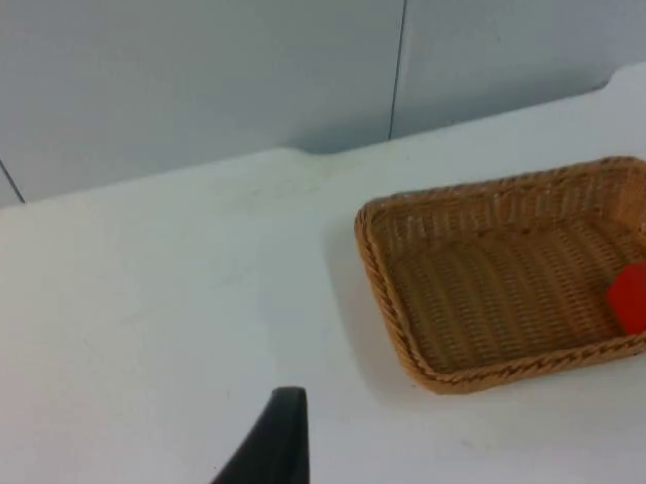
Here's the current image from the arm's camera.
- direct distance the surface at (x=548, y=81)–the surface at (x=256, y=142): 36 cm
- straight-line distance the surface at (x=218, y=448) to the surface at (x=404, y=363): 16 cm
- proximity winner the surface at (x=357, y=72) vs the surface at (x=218, y=448): the surface at (x=218, y=448)
- nearer of the surface at (x=404, y=363) and the surface at (x=189, y=173): the surface at (x=404, y=363)
- Euclidean the surface at (x=189, y=173)–the surface at (x=357, y=72): 21 cm
- further back: the surface at (x=559, y=247) or the surface at (x=548, y=81): the surface at (x=548, y=81)
- the surface at (x=256, y=142) depth from viewpoint: 71 cm
